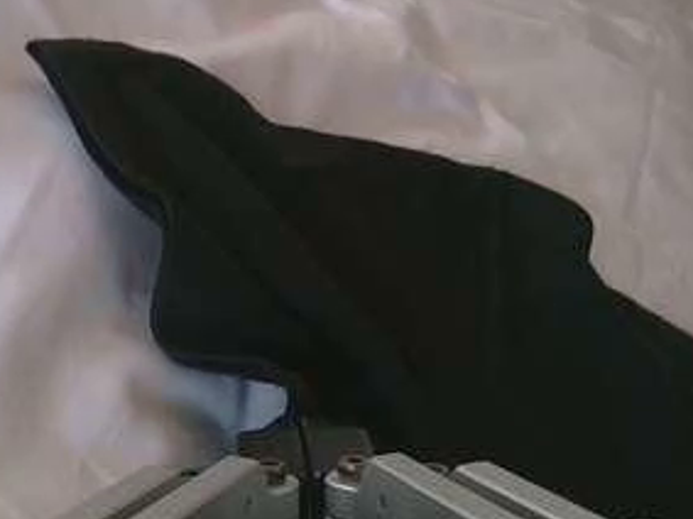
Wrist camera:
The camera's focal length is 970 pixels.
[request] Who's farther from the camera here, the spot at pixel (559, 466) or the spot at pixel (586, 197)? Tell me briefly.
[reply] Probably the spot at pixel (586, 197).
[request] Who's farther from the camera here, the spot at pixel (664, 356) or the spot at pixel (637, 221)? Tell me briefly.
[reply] Probably the spot at pixel (637, 221).
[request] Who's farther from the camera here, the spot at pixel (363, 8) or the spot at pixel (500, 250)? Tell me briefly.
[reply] Probably the spot at pixel (363, 8).
